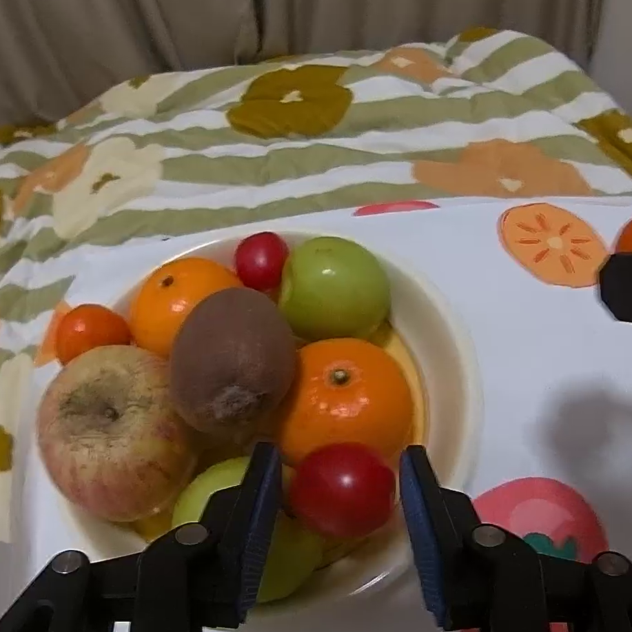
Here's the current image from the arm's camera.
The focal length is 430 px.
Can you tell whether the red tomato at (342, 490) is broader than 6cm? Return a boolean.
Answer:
False
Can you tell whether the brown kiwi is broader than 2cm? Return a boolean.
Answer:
True
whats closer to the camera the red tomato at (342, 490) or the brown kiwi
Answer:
The red tomato
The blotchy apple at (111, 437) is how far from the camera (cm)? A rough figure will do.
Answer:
13cm
